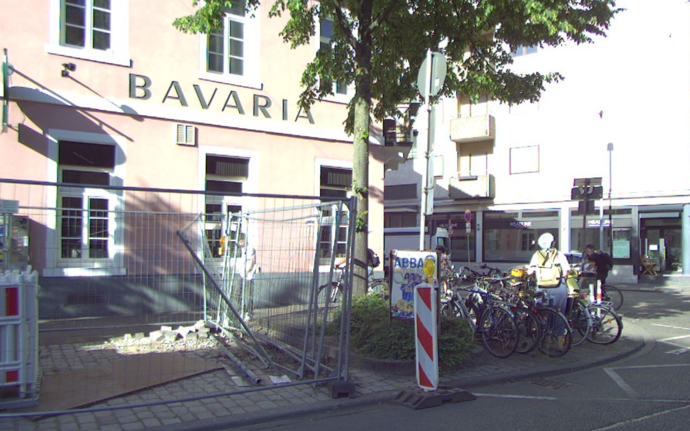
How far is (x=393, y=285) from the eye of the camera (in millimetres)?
7025

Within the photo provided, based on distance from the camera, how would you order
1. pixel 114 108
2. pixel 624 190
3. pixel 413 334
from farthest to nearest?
pixel 624 190
pixel 114 108
pixel 413 334

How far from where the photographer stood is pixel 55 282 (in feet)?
34.1

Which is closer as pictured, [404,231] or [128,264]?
[128,264]

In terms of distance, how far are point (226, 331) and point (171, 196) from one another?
436 cm

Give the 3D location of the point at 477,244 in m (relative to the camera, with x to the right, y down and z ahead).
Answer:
(6.94, 1.51, 28.52)

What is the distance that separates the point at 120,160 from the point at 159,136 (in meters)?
0.99

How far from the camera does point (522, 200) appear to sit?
27.4 meters

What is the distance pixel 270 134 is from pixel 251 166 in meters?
0.90

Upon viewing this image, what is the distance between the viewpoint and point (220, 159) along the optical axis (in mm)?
12435

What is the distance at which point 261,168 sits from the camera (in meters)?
12.9

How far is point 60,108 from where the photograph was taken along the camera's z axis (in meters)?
10.6

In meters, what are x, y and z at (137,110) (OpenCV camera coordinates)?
(-4.42, -2.13, 11.34)

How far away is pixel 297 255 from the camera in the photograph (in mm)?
13257

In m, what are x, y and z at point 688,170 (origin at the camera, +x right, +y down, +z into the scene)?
(14.61, -1.80, 23.52)

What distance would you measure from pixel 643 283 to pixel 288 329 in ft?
62.4

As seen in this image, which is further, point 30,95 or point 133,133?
point 133,133

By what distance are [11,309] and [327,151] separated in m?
9.83

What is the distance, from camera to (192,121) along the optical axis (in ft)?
39.4

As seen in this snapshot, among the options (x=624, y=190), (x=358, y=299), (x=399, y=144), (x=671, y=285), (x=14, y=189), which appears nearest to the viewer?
(x=358, y=299)

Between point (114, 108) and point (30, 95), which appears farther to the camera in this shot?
point (114, 108)

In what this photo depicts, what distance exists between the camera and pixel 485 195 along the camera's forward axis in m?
28.2

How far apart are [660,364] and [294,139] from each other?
9026mm
